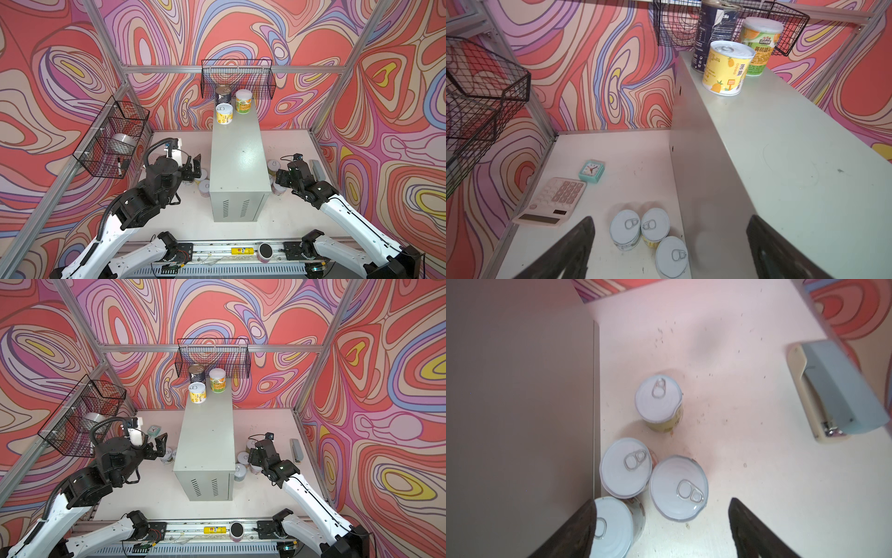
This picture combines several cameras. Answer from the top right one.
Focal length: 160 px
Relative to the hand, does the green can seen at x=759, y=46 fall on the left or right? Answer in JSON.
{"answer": "right"}
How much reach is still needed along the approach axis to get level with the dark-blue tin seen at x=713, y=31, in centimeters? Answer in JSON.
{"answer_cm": 26.3}
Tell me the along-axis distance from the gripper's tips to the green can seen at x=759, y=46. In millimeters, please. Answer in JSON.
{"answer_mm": 284}
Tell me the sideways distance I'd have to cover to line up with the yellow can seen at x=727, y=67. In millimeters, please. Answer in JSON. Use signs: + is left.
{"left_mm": -94}
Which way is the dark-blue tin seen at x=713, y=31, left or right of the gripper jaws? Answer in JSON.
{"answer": "right"}
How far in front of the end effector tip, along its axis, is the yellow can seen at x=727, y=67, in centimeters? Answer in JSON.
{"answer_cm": 20.6}
